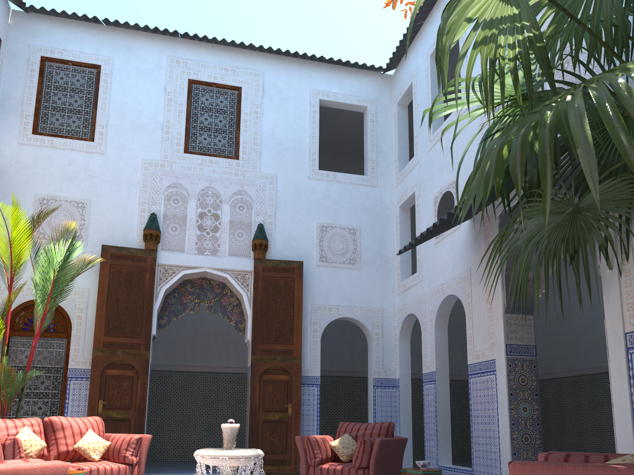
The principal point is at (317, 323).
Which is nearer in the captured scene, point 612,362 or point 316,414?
point 612,362

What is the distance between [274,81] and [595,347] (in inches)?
228

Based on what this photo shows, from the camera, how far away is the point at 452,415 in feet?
29.8

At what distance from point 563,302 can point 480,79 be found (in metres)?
6.94

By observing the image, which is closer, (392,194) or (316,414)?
(316,414)

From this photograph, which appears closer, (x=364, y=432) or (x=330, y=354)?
(x=364, y=432)

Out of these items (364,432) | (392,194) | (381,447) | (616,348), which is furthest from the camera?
(392,194)

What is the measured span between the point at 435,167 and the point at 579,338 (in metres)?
4.05

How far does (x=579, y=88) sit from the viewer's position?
186 cm

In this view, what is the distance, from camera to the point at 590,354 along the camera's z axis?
7.94m

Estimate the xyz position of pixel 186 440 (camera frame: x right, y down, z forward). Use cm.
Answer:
(-193, 173, 800)

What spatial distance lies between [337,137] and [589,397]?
220 inches

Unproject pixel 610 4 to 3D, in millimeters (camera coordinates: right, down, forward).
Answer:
(1372, -1492, 2538)

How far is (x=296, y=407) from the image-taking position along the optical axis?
238 inches

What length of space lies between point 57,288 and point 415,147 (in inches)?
165

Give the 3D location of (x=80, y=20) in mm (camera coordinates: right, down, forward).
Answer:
(-2895, -3700, 6629)

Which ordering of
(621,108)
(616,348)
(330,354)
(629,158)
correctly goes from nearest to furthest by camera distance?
(629,158)
(621,108)
(616,348)
(330,354)

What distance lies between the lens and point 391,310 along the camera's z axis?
262 inches

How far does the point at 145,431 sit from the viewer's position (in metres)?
5.76

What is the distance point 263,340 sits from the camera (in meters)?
6.13

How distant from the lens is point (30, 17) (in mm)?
6223

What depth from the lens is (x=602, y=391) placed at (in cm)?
768

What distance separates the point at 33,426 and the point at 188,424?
12.9 ft
